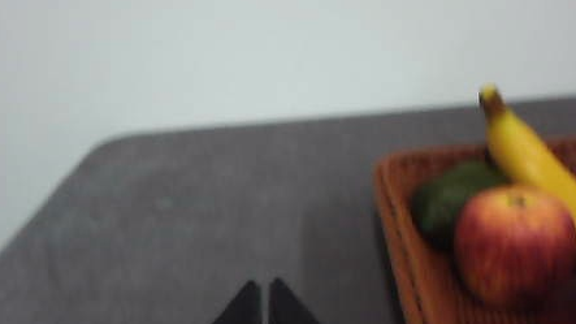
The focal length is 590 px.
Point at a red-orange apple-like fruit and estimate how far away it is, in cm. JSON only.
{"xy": [514, 229], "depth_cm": 33.7}
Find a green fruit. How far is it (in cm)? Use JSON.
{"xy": [436, 203], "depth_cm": 40.8}
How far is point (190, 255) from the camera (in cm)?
48.6
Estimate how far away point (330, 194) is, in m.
0.563
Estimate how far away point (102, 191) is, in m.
0.636
